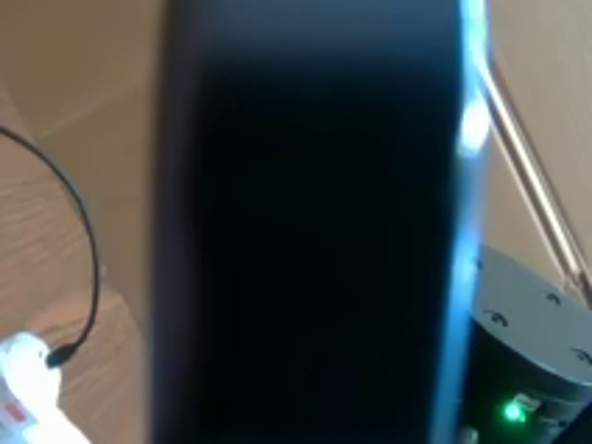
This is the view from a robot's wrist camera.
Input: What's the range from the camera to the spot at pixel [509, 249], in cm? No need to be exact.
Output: 94
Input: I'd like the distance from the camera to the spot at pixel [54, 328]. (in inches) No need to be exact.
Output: 31
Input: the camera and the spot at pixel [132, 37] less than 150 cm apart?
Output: yep
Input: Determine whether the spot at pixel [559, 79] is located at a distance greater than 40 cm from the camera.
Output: yep
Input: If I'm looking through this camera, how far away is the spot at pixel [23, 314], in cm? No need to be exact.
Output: 76
